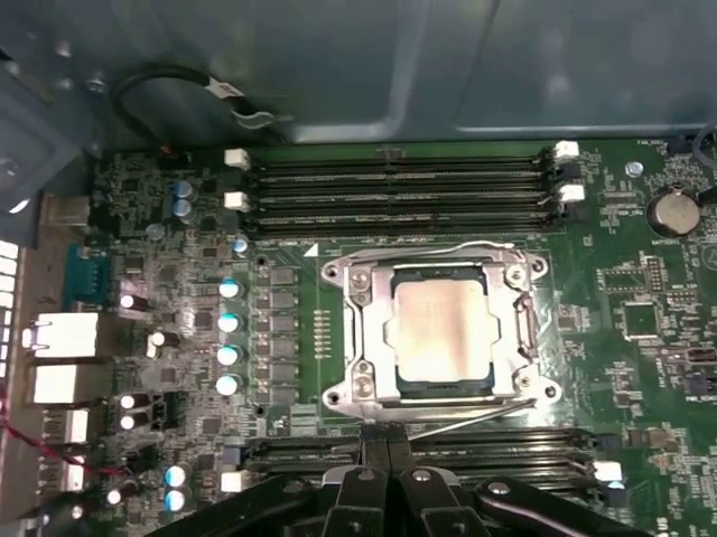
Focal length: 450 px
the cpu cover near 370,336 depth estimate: 19.1 cm
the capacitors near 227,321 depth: 18.9 cm
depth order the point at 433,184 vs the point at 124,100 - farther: the point at 433,184
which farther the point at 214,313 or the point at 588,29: the point at 214,313
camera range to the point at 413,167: 20.8 cm
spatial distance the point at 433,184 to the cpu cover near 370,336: 7.7 cm
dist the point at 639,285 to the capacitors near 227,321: 18.6 cm
